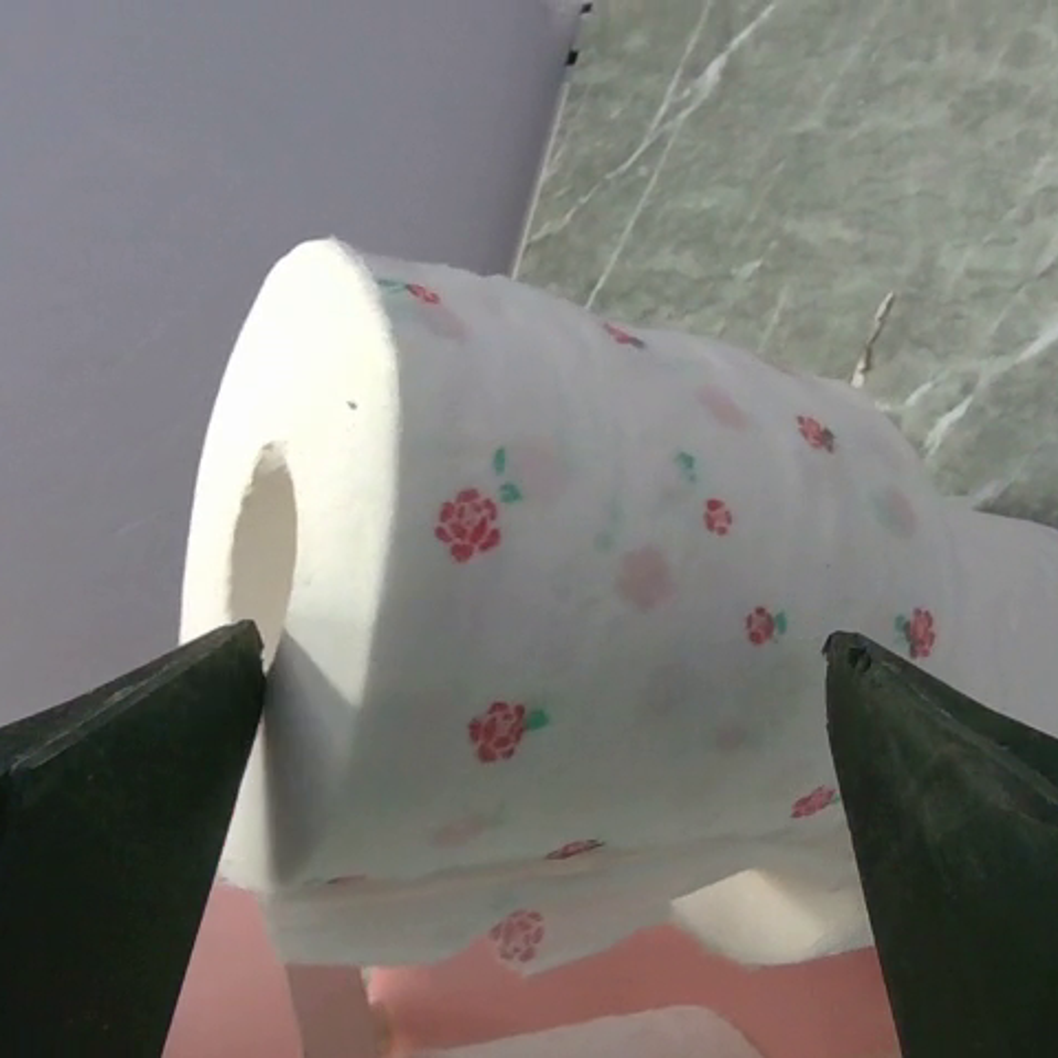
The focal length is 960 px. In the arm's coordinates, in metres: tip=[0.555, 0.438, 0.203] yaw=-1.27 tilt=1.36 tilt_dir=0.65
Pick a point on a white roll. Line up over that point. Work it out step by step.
White roll: at (554, 519)
Where the gripper would land: (538, 644)
Gap right in the picture ≈ 0.021 m
Gap up in the picture ≈ 0.013 m
Picture right, in the arm's axes = (cos(yaw), sin(yaw)) = (cos(-1.27), sin(-1.27)) = (0.296, -0.955)
Picture up, in the arm's axes = (-sin(yaw), cos(yaw)) = (0.955, 0.296)
Move = gap right × picture right + gap up × picture up = 0.021 × (0.296, -0.955) + 0.013 × (0.955, 0.296) = (0.019, -0.016) m
New position = tip + move = (0.555, 0.438) + (0.019, -0.016) = (0.574, 0.422) m
Distance to move = √(0.019² + (-0.016)²) = 0.025 m
Lined up already (within 0.02 m)? 0.025 ≥ 0.02, so no
